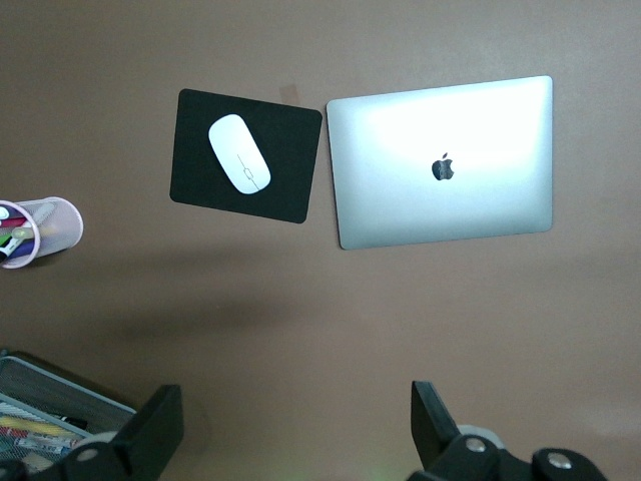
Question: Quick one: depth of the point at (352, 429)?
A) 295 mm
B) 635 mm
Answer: B)

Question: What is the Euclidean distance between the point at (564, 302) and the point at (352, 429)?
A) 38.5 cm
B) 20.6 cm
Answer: A)

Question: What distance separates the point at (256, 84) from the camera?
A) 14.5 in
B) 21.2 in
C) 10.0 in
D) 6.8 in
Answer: B)

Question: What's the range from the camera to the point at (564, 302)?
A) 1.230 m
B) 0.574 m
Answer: B)

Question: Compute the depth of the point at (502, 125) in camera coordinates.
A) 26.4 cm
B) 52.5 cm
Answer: B)

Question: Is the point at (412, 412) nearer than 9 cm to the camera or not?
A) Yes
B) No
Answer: B)

